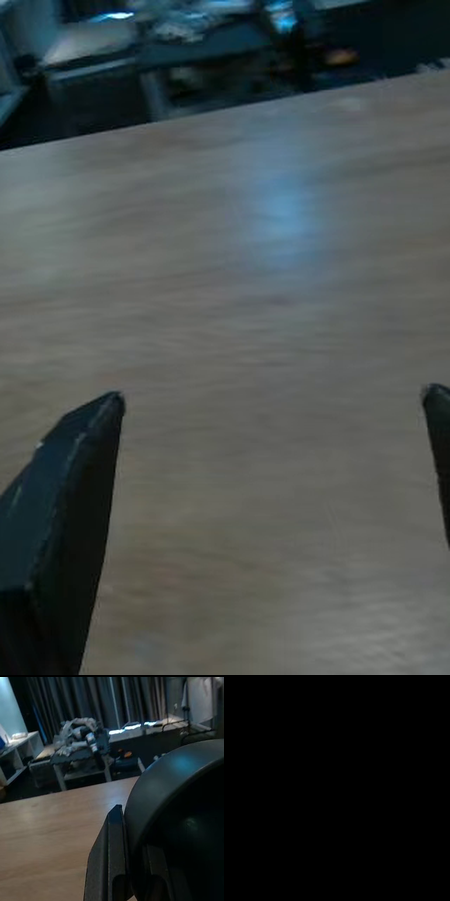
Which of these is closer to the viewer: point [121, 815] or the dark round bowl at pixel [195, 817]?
Point [121, 815] is nearer the lens.
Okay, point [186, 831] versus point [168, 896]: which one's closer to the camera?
That would be point [168, 896].
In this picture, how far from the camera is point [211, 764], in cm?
Its depth is about 6.8 cm.
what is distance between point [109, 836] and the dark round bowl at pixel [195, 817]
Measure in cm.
Estimated: 8.6 cm.
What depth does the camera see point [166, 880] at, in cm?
Looks like 6.5 cm.
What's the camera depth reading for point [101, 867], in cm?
The depth is 6.7 cm.
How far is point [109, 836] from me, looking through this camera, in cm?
Close to 7.6 cm.
